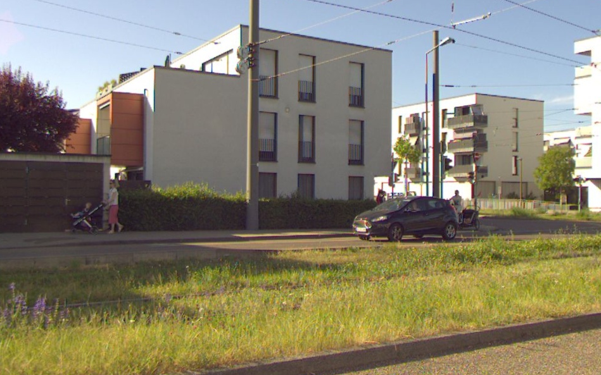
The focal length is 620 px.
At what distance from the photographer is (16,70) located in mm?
27719

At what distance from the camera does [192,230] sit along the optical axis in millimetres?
21179

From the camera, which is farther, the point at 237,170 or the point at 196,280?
the point at 237,170

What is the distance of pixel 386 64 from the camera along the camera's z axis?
113 ft

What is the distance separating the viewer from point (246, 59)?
24415 mm

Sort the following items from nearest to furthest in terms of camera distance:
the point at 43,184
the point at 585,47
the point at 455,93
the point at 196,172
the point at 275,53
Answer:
the point at 43,184, the point at 196,172, the point at 275,53, the point at 585,47, the point at 455,93

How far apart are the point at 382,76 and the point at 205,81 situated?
10.8m

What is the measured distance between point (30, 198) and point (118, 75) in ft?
47.3

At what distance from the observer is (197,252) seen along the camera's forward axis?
45.6 feet

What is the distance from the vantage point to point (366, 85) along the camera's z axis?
3350cm

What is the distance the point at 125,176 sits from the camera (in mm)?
25778

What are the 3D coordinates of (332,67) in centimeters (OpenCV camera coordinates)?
(161, -596, 3210)

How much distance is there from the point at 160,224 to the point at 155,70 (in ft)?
23.9

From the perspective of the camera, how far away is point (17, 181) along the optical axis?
2013 centimetres

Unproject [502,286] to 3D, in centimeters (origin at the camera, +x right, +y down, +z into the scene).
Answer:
(272, 129, 865)

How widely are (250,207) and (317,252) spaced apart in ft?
35.1

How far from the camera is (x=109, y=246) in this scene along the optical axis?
15112mm

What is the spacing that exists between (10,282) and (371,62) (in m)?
27.2

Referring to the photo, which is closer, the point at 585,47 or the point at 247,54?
the point at 247,54

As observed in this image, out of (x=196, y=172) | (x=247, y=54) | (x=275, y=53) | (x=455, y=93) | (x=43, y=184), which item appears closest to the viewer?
(x=43, y=184)

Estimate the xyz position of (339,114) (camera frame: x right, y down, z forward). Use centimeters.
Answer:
(194, -362, 3239)

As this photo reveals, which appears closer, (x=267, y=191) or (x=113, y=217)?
(x=113, y=217)

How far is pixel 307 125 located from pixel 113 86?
10169 mm
